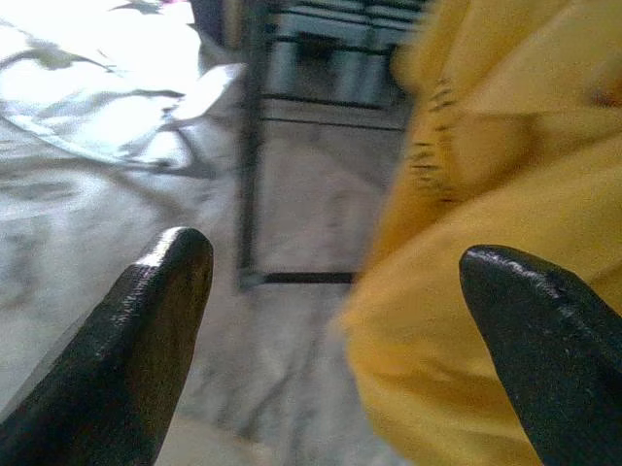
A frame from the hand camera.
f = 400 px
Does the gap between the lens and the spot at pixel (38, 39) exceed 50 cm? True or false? true
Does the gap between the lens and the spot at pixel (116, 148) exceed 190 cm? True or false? false
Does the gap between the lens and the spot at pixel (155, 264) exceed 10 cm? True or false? false
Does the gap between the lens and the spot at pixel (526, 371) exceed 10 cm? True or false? false
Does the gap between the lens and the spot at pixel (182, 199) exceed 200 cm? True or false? false
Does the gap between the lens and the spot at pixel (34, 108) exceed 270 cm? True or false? false
